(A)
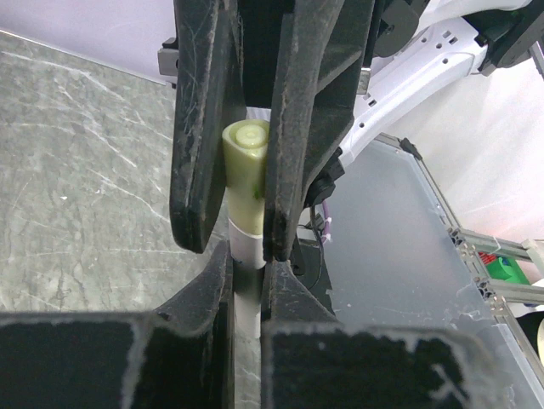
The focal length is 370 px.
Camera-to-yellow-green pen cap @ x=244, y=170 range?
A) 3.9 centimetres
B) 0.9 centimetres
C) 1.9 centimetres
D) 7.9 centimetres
D
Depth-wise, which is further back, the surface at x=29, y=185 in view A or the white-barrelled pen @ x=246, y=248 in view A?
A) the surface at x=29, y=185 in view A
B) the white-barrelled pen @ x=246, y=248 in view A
A
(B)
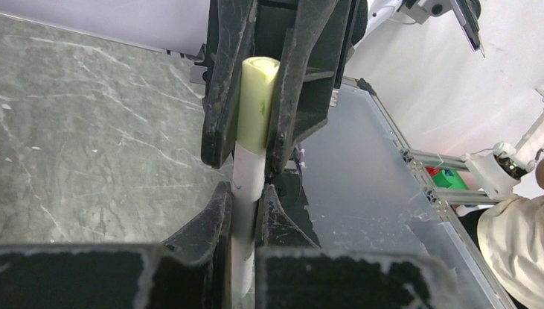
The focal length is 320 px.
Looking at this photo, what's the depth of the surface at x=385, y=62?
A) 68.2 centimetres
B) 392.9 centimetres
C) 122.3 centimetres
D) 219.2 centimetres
C
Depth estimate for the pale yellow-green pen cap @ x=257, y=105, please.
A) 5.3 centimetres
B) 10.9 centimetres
B
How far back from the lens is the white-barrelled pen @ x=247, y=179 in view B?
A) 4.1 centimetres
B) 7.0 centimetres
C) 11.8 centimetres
C
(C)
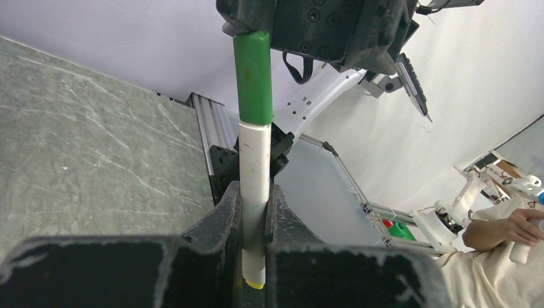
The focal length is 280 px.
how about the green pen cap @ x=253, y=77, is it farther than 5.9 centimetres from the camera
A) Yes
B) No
A
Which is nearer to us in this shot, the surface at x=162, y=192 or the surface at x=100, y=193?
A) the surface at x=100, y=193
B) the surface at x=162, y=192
A
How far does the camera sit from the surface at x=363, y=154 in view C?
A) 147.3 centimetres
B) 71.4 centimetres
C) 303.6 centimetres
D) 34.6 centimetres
A
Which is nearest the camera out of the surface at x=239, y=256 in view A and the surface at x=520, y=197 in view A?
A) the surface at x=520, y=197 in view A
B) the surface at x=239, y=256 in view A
B
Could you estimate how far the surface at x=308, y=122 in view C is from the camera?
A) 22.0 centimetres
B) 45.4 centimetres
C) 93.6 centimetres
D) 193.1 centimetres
B
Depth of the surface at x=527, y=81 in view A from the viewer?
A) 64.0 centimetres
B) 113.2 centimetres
B
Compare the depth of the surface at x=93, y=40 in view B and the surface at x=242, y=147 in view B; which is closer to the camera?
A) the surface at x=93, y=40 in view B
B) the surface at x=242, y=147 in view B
B
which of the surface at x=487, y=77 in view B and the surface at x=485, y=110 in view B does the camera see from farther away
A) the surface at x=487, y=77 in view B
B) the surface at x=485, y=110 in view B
B
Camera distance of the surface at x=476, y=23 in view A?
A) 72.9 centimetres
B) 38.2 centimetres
B
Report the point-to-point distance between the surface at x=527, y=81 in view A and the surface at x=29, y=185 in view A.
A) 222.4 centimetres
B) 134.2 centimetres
B
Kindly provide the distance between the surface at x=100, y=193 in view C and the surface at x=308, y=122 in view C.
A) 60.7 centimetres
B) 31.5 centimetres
B
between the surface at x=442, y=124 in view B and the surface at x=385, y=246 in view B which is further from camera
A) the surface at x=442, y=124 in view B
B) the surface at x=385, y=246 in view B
A
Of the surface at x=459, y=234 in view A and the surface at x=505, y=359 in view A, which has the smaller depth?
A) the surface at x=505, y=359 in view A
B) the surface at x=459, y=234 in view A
A
